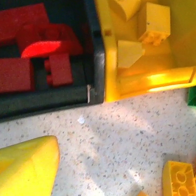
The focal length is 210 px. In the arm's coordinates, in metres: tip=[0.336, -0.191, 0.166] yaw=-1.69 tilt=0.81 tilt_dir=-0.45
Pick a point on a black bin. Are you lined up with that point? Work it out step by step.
Black bin: pixel (24, 108)
Where the gripper would land, going straight down: (86, 138)
Gap right in the picture ≈ -0.063 m
Gap up in the picture ≈ 0.027 m
Picture right, in the arm's axes = (cos(yaw), sin(yaw)) = (cos(-1.69), sin(-1.69)) = (-0.119, -0.993)
Picture up, in the arm's axes = (-sin(yaw), cos(yaw)) = (0.993, -0.119)
Move = gap right * picture right + gap up * picture up = -0.063 * (-0.119, -0.993) + 0.027 * (0.993, -0.119) = (0.034, 0.059) m
Target = tip + move = (0.336, -0.191) + (0.034, 0.059) = (0.370, -0.132) m
Distance to move = sqrt(0.034^2 + 0.059^2) = 0.068 m
Lined up (within 0.02 m)? 0.068 >= 0.02, so no
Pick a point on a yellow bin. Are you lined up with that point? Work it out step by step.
Yellow bin: pixel (153, 85)
Where the gripper would land, going straight down: (86, 138)
Gap right in the picture ≈ 0.065 m
Gap up in the picture ≈ 0.056 m
Picture right, in the arm's axes = (cos(yaw), sin(yaw)) = (cos(-1.69), sin(-1.69)) = (-0.119, -0.993)
Picture up, in the arm's axes = (-sin(yaw), cos(yaw)) = (0.993, -0.119)
Move = gap right * picture right + gap up * picture up = 0.065 * (-0.119, -0.993) + 0.056 * (0.993, -0.119) = (0.048, -0.071) m
Target = tip + move = (0.336, -0.191) + (0.048, -0.071) = (0.384, -0.262) m
Distance to move = sqrt(0.048^2 + (-0.071)^2) = 0.086 m
Lined up (within 0.02 m)? 0.086 >= 0.02, so no
